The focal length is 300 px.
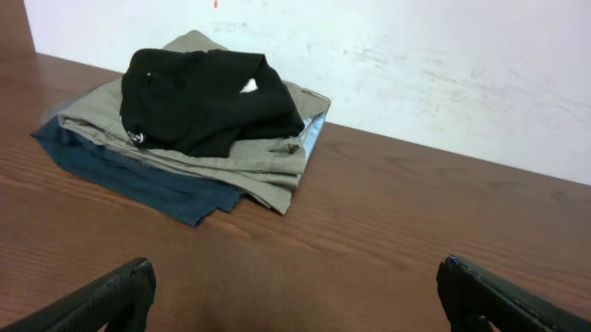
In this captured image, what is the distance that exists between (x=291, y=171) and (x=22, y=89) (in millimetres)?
450

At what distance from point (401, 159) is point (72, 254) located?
491 millimetres

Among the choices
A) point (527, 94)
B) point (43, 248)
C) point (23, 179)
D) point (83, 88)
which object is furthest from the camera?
point (527, 94)

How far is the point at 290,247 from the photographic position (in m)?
0.317

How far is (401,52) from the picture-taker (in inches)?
20.84

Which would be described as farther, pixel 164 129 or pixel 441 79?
pixel 441 79

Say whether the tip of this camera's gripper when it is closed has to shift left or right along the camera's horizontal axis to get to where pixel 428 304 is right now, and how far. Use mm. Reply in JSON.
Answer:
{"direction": "right", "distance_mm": 131}

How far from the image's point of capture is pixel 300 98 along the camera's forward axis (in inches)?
18.17

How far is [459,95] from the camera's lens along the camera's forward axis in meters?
0.560

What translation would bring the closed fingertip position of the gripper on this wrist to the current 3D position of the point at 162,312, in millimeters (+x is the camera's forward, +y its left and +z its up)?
(137, 105, -80)

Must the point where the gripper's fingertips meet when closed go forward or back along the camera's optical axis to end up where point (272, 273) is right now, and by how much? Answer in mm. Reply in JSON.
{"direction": "forward", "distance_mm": 191}

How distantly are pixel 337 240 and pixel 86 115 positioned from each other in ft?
0.984

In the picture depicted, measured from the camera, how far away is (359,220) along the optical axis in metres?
0.379

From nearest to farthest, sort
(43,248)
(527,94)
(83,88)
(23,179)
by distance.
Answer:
(43,248) < (23,179) < (83,88) < (527,94)

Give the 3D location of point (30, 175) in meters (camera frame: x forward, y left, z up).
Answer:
(0.317, 0.287, -0.009)

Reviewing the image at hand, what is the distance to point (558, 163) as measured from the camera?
617 mm

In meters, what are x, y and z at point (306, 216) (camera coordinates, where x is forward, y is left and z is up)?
(0.363, -0.010, -0.060)

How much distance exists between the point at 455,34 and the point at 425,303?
0.444m

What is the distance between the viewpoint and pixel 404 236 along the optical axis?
1.223 feet

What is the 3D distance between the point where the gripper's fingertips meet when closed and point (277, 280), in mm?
200

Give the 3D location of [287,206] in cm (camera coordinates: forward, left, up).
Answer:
(34.8, 1.2, -4.5)

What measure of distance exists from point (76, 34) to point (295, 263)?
0.596 meters

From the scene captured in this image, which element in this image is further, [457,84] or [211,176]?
[457,84]

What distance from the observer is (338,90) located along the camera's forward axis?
57.4cm

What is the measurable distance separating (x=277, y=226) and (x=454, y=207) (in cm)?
28.6

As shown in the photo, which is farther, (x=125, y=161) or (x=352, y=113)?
(x=352, y=113)

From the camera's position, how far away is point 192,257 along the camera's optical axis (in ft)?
0.918
